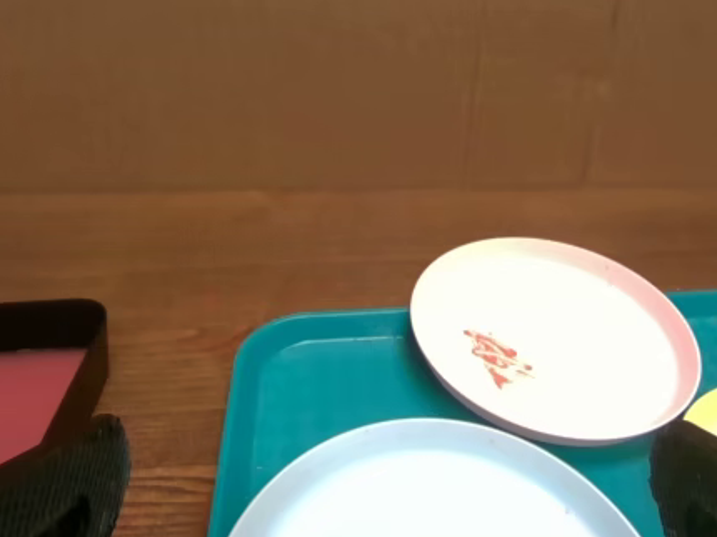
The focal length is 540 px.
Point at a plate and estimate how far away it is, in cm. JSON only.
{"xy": [559, 344], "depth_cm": 37.2}
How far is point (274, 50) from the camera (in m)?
0.548
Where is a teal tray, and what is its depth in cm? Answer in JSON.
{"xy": [332, 376], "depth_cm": 34.7}
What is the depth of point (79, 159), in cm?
58.2
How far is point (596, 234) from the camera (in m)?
0.542
